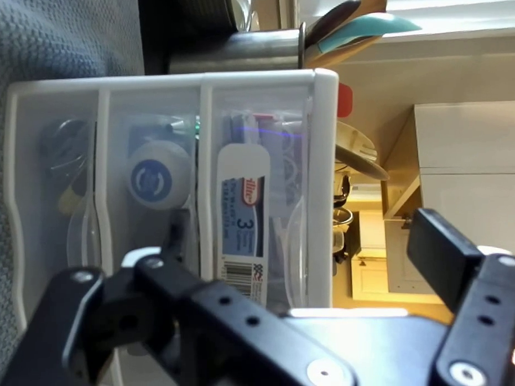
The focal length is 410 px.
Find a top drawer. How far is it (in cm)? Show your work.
Location: (483, 137)
Opposite edges: (496, 102), (497, 172)
Size in the image = √((497 − 496)² + (172 − 102)²) = 70 px
Real size ≈ 26.3 cm
Depth = focal length × real size ÷ size in the image = 410 × 26.3 ÷ 70 = 154.0 cm
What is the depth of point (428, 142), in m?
1.529
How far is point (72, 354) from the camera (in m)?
0.082
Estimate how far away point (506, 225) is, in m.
1.452
